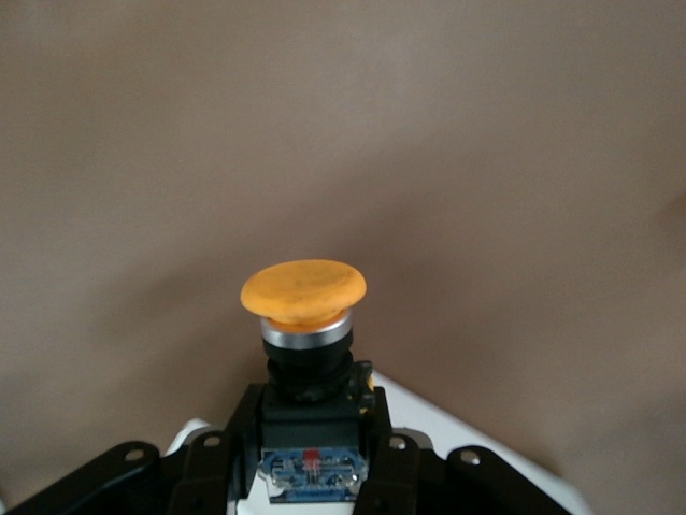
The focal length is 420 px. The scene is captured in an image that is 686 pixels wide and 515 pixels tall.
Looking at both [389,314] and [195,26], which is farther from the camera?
[389,314]

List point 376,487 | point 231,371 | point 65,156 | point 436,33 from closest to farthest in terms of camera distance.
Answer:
point 376,487
point 436,33
point 65,156
point 231,371

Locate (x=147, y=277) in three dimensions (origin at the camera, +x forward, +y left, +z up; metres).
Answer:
(0.516, 0.242, -0.026)

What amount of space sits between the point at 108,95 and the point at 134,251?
0.18m

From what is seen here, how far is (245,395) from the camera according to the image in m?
0.15

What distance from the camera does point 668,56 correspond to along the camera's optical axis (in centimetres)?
42.0

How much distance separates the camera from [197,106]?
17.88 inches

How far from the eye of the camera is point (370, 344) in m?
0.53

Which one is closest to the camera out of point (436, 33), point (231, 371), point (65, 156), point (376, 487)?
point (376, 487)

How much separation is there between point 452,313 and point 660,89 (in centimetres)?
32.5

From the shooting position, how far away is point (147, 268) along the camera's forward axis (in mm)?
513

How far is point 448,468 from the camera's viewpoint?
0.357ft

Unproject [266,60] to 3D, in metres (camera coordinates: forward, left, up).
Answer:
(0.438, 0.081, 0.207)

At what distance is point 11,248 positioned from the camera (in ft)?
1.68

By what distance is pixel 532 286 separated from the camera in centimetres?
50.0

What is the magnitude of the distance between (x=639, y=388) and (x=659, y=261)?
0.18 metres

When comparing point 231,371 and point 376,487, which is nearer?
point 376,487

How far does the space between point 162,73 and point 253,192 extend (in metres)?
0.16

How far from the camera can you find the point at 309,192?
1.567 ft

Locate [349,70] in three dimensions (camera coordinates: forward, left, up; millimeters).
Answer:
(437, -7, 197)

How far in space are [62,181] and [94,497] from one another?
1.627 ft

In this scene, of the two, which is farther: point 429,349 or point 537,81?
point 429,349

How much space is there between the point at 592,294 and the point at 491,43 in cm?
31.4
